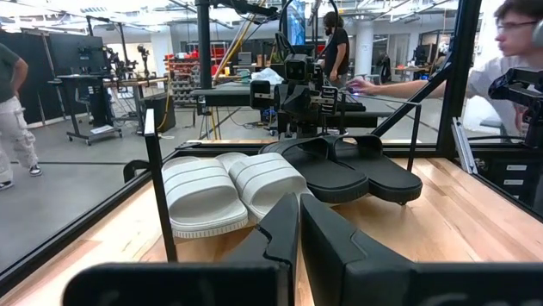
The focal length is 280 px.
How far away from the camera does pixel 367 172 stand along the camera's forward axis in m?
0.49

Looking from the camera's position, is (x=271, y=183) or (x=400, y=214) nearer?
(x=271, y=183)

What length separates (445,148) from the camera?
0.74 meters

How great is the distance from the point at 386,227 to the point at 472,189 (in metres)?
0.25

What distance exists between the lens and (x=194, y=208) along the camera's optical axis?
0.35 meters

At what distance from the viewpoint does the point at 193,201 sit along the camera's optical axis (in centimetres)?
34.5

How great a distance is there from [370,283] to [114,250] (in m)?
0.46

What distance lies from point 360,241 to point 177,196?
1.017 ft

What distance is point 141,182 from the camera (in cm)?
60.7

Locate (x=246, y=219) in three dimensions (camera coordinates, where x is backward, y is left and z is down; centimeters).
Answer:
(-34.8, 3.1, 8.3)

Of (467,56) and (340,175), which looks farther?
(467,56)

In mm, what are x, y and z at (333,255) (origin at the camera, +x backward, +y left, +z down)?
(-64, -14, 24)

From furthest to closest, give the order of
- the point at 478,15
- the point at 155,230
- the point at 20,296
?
the point at 478,15
the point at 155,230
the point at 20,296

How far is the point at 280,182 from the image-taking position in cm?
36.4

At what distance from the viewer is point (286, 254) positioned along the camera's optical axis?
0.06 meters

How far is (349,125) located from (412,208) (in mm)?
288

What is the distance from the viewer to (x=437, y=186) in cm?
58.7

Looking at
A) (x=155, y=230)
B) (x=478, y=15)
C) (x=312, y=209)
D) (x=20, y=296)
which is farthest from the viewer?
(x=478, y=15)

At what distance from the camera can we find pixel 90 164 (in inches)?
99.31

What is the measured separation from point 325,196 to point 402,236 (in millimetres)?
155

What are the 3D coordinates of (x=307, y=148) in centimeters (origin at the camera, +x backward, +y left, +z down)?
(-55.4, -7.2, -0.8)

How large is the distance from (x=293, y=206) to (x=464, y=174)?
693 millimetres

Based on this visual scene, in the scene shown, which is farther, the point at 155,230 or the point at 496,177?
the point at 496,177
